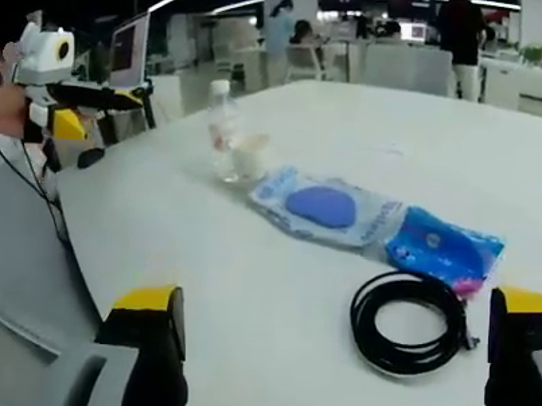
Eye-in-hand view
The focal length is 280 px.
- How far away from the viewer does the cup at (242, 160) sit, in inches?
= 17.4
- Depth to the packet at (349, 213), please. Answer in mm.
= 380
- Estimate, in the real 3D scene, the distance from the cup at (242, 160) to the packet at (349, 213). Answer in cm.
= 18.1
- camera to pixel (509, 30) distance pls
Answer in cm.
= 322.3
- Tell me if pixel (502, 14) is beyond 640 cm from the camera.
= No
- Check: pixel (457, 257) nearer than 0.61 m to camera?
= Yes
